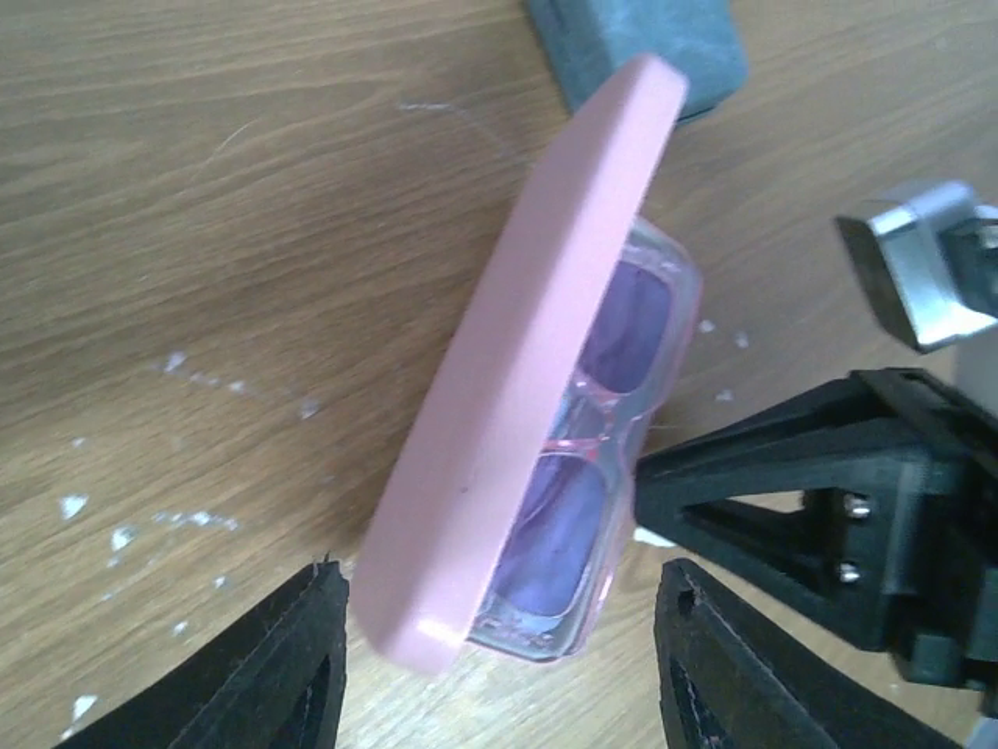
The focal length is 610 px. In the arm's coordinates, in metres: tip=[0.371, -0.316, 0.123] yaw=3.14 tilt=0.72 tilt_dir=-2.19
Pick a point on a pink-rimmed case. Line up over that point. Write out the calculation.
Pink-rimmed case: at (496, 534)
Spot straight below the gripper: (443, 574)
Gap right in the picture ≈ 0.011 m
Gap up in the picture ≈ 0.007 m
Picture right, in the arm's axes = (cos(yaw), sin(yaw)) = (cos(3.14), sin(3.14)) = (-1.000, 0.002)
Picture up, in the arm's axes = (-sin(yaw), cos(yaw)) = (-0.002, -1.000)
Move = gap right * picture right + gap up * picture up = 0.011 * (-1.000, 0.002) + 0.007 * (-0.002, -1.000) = (-0.011, -0.007) m
New position = tip + move = (0.371, -0.316) + (-0.011, -0.007) = (0.360, -0.323) m
Distance to move = sqrt((-0.011)^2 + (-0.007)^2) = 0.013 m
Lined up already (within 0.02 m)? 0.013 < 0.02, so yes
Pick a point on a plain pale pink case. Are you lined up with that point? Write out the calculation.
Plain pale pink case: at (445, 515)
Spot straight below the gripper: (443, 574)
Gap right in the picture ≈ 0.001 m
Gap up in the picture ≈ 0.011 m
Picture right, in the arm's axes = (cos(yaw), sin(yaw)) = (cos(3.14), sin(3.14)) = (-1.000, 0.002)
Picture up, in the arm's axes = (-sin(yaw), cos(yaw)) = (-0.002, -1.000)
Move = gap right * picture right + gap up * picture up = 0.001 * (-1.000, 0.002) + 0.011 * (-0.002, -1.000) = (-0.001, -0.011) m
New position = tip + move = (0.371, -0.316) + (-0.001, -0.011) = (0.370, -0.327) m
Distance to move = sqrt((-0.001)^2 + (-0.011)^2) = 0.011 m
Lined up (within 0.02 m)? 0.011 < 0.02, so yes
